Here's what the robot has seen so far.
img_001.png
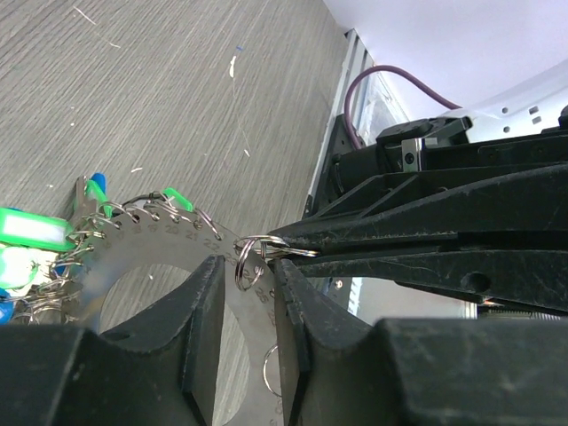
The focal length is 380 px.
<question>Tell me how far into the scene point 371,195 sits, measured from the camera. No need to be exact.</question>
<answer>Approximately 20 centimetres.</answer>
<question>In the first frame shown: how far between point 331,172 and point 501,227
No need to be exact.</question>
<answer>Approximately 33 centimetres.</answer>
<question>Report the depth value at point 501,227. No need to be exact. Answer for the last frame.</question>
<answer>Approximately 14 centimetres.</answer>
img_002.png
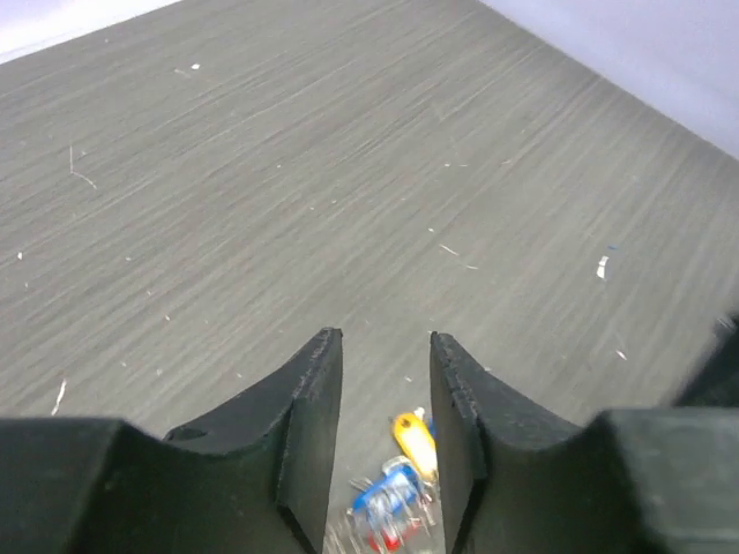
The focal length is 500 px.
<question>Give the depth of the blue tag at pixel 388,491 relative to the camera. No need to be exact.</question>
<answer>Approximately 33 centimetres.</answer>
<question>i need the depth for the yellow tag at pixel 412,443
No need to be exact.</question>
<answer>Approximately 34 centimetres.</answer>
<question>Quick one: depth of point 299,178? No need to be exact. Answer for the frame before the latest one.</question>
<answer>Approximately 43 centimetres.</answer>
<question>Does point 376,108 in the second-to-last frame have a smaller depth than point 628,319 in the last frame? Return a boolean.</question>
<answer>False</answer>
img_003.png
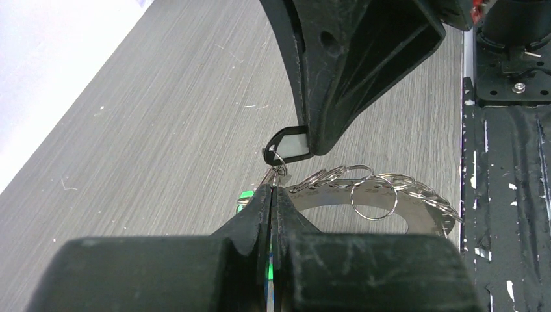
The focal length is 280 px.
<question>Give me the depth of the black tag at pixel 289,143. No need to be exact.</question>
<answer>Approximately 14 centimetres.</answer>
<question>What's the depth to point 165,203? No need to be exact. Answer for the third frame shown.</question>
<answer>Approximately 37 centimetres.</answer>
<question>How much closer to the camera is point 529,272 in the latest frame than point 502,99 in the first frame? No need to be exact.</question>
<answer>19 centimetres.</answer>
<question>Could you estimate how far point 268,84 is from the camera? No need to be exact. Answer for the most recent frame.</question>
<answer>Approximately 43 centimetres.</answer>
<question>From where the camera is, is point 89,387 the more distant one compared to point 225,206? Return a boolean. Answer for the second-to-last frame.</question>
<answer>False</answer>
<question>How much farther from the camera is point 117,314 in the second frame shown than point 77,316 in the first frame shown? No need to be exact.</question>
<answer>17 centimetres.</answer>
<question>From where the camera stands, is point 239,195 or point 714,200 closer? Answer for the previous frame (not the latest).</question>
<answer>Point 239,195.</answer>
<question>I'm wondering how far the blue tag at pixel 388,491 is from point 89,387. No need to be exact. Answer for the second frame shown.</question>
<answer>Approximately 21 centimetres.</answer>
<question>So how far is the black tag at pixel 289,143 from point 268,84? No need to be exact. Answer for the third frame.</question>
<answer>Approximately 31 centimetres.</answer>
